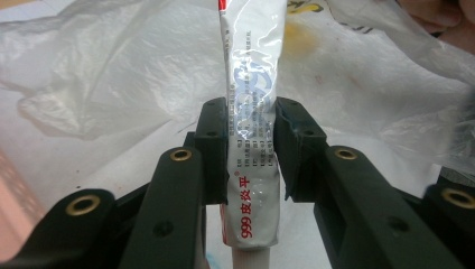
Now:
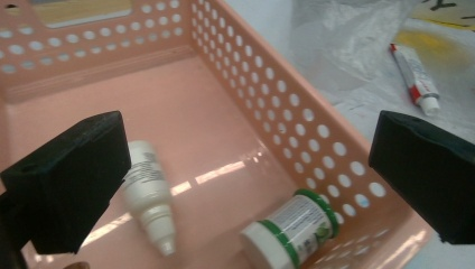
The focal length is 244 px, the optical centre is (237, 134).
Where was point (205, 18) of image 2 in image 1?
out of view
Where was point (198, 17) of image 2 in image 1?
out of view
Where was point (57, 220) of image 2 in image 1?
on the gripper
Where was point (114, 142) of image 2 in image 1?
on the gripper
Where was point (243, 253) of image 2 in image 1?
out of view
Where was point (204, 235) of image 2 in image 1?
out of view
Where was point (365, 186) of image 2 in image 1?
out of view
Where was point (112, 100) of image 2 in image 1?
out of view
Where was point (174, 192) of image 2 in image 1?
out of view
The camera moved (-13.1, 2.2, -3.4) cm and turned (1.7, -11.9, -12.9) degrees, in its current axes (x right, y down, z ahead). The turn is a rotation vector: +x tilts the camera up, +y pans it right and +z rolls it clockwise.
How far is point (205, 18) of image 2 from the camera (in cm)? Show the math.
Match in image 1: out of view, so can't triangulate
Estimated depth ≈ 24.3 cm
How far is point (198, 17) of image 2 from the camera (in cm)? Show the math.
Match in image 1: out of view, so can't triangulate
Estimated depth ≈ 25.4 cm
